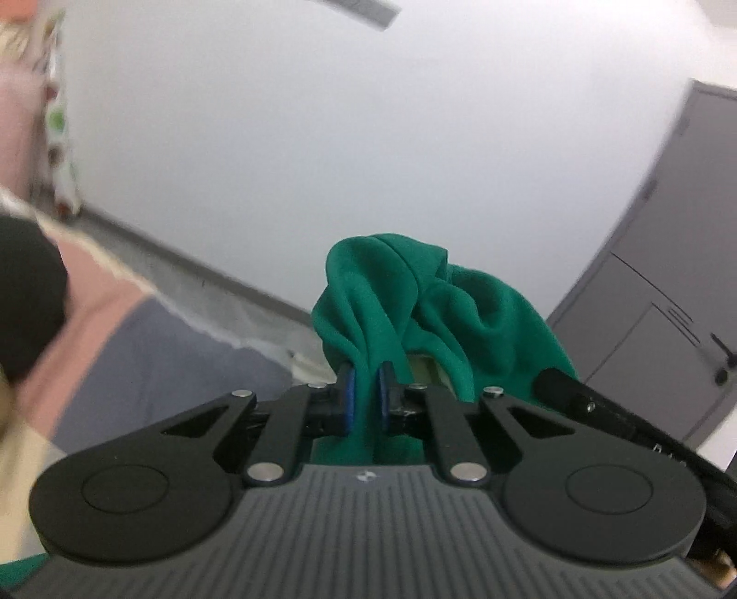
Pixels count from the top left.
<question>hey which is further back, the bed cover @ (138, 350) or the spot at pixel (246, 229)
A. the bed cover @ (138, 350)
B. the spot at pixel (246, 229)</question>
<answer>B. the spot at pixel (246, 229)</answer>
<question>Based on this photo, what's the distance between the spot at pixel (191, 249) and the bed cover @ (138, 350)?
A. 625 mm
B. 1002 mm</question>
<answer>B. 1002 mm</answer>
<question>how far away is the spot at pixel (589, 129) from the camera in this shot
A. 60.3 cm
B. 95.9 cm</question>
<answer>B. 95.9 cm</answer>
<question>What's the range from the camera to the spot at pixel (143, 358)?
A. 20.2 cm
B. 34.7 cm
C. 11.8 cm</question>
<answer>A. 20.2 cm</answer>
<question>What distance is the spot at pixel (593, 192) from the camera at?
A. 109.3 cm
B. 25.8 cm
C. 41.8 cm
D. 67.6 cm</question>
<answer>A. 109.3 cm</answer>
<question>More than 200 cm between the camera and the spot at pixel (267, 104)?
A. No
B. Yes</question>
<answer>A. No</answer>
